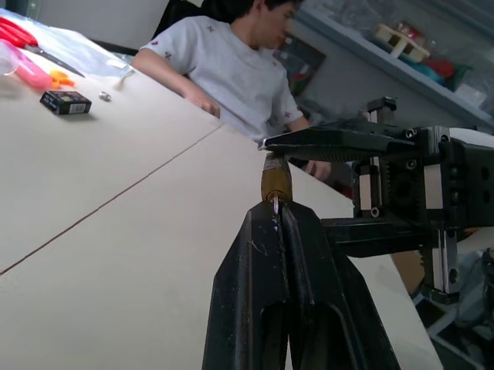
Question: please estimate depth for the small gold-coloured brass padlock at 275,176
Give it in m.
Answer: 0.108 m.

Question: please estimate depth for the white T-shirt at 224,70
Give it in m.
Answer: 0.918 m.

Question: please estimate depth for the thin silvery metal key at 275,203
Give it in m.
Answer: 0.098 m.

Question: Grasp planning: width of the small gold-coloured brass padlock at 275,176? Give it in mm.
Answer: 11 mm.

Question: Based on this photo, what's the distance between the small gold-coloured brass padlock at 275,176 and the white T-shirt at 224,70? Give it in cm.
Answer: 88.5 cm.

